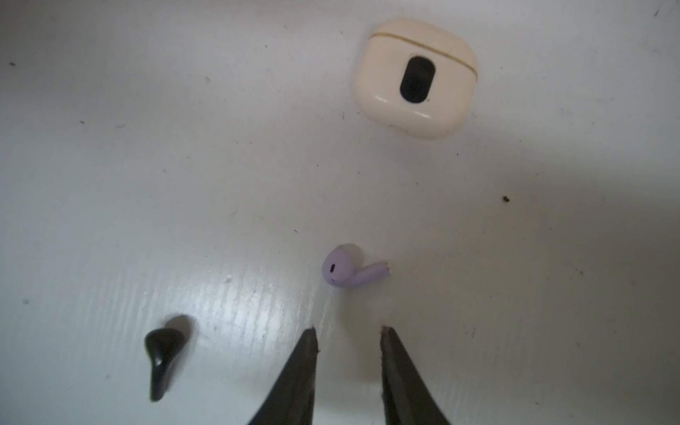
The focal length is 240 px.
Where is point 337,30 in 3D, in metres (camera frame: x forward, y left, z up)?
(0.126, 0.004, 0.087)

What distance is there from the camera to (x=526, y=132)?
0.411 feet

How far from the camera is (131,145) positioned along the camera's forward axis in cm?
11.9

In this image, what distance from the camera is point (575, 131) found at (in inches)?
4.96

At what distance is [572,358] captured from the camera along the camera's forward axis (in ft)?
0.39

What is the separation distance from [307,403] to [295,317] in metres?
0.04

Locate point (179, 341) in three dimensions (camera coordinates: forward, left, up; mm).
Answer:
(110, 77, -58)

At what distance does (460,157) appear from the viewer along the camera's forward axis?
124mm

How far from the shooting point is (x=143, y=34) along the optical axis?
123 millimetres

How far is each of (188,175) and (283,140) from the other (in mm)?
50

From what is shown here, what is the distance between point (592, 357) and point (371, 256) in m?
0.12

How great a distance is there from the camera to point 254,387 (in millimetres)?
115

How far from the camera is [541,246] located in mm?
122

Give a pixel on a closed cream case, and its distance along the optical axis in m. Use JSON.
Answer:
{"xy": [415, 79], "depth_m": 0.103}

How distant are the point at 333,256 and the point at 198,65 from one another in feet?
0.38

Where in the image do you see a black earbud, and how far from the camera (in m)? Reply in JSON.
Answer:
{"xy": [162, 352], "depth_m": 0.104}
